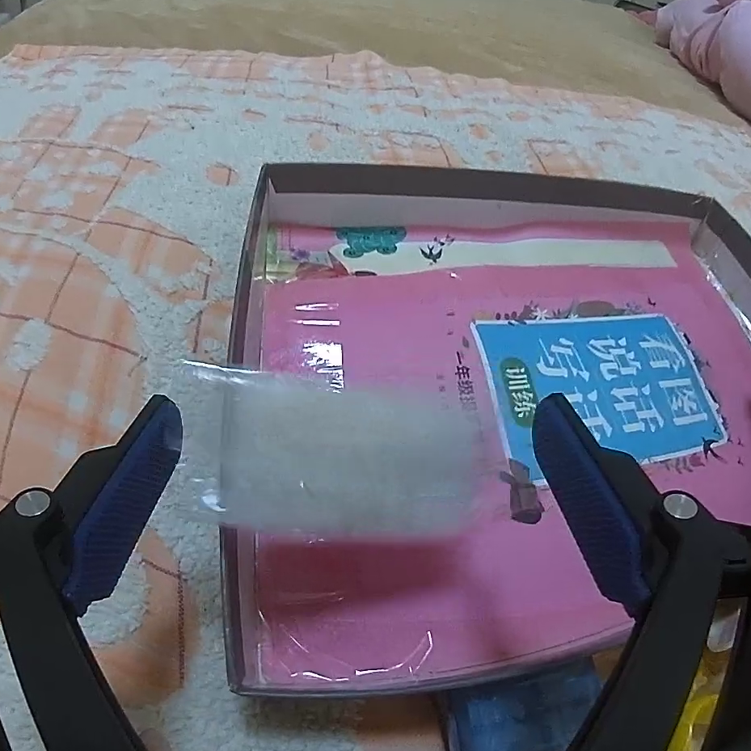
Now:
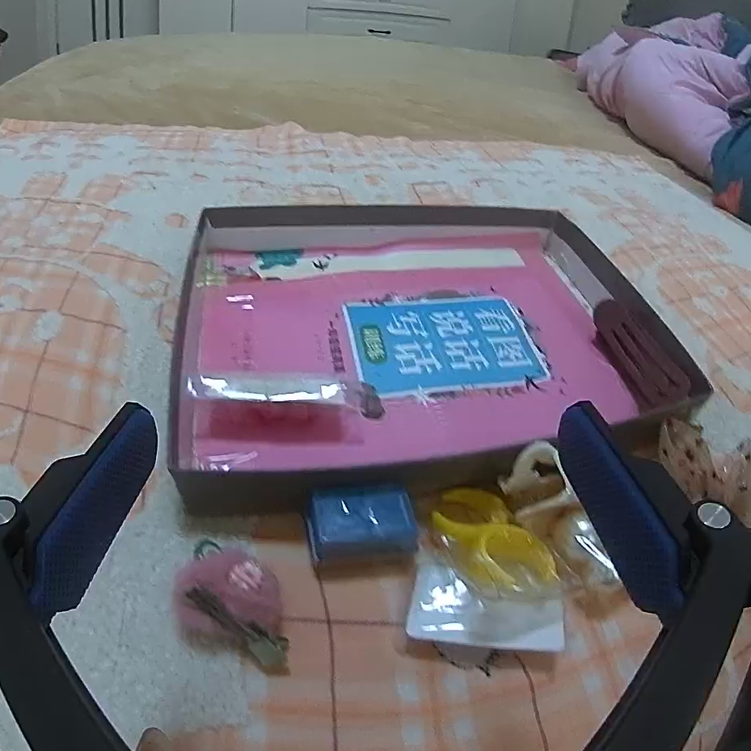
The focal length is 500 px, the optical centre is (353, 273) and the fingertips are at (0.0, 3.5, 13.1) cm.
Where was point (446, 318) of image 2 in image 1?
[608, 349]
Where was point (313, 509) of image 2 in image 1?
[458, 710]
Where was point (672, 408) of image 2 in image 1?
out of view
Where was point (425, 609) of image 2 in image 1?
out of view
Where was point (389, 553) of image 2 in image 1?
out of view
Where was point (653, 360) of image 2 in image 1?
out of view
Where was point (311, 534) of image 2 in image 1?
[453, 738]
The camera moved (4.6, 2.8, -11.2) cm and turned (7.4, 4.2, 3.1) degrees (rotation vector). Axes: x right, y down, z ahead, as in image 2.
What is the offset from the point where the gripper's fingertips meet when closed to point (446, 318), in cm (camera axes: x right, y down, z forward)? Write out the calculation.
In image 1: (608, 349)
Lens distortion: too large to triangulate
Depth ≈ 33.1 cm
Right of the camera = (x − centre x) × depth ÷ focal length = (446 − 353) × 33.1 ÷ 500 = 6.2 cm
Down from the camera = (y − centre y) × depth ÷ focal length = (318 − 273) × 33.1 ÷ 500 = 3.0 cm
Offset = (right, down, depth) − fingertips = (6.2, 3.0, 33.1) − (0.0, 3.5, 13.1) = (6.2, -0.5, 20.0) cm
Between the fingers? no
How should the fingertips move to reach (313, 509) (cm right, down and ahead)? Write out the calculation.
In image 1: (458, 710)
Lens distortion: too large to triangulate
Depth ≈ 18.7 cm
Right of the camera ≈ -1.7 cm
Down from the camera ≈ 9.6 cm
Offset = (right, down, depth) − fingertips = (-1.7, 9.6, 18.7) − (0.0, 3.5, 13.1) = (-1.7, 6.1, 5.6) cm
Between the fingers? no
